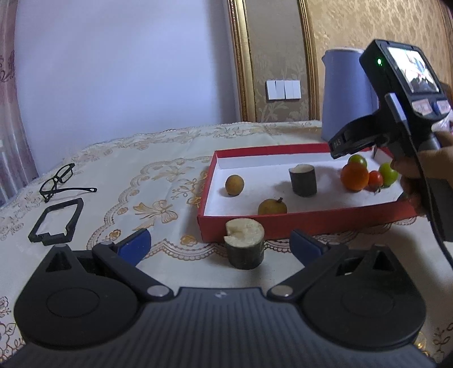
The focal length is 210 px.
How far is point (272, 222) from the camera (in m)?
0.185
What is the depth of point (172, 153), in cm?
47.7
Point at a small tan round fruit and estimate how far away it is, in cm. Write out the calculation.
Pixel: (235, 183)
Edges: (234, 174), (234, 195)
Size in pixels = 195 - 174 = 21 px
Physical size ≈ 2.7 cm
Depth = focal length × physical size / size in pixels = 210 × 2.7 / 21 = 27.0 cm
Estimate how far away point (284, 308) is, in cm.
5.2
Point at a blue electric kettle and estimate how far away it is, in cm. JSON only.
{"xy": [350, 96], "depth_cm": 36.6}
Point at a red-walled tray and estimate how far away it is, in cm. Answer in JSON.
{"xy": [335, 210], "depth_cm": 17.4}
